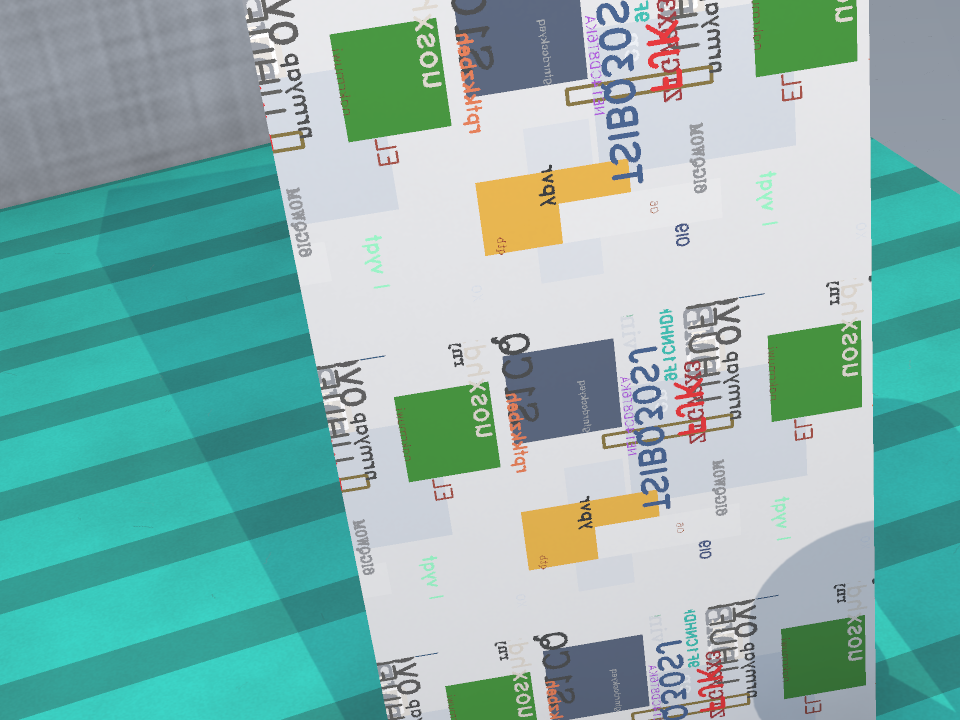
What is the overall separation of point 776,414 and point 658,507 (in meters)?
0.026

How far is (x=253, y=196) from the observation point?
2.010ft

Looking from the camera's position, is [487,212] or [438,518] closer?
[487,212]

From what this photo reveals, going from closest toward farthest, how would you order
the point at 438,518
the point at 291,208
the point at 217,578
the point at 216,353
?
the point at 291,208, the point at 438,518, the point at 217,578, the point at 216,353

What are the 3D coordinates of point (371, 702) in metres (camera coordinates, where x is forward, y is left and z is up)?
(0.371, 0.024, -0.075)

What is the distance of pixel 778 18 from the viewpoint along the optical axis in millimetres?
256

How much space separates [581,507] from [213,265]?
0.298m

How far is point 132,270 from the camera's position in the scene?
573 mm

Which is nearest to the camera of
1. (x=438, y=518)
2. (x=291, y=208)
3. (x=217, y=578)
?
(x=291, y=208)

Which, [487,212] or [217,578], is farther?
[217,578]

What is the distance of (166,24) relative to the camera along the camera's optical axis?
2.037 feet

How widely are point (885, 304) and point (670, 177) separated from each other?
0.241 metres

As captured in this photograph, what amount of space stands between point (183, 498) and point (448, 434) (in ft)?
0.593

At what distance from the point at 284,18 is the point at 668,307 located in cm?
7.8

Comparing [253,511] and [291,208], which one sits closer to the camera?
[291,208]

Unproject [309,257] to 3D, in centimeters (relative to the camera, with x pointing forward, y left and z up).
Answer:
(26.7, 2.7, 1.6)

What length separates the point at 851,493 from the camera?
0.301 metres

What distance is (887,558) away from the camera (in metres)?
0.391

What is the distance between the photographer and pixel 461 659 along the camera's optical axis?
0.310 metres

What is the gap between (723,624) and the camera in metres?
0.313

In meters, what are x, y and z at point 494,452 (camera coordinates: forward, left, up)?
(0.289, -0.002, -0.016)

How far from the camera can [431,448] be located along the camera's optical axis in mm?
287

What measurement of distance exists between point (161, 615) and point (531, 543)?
5.55 inches
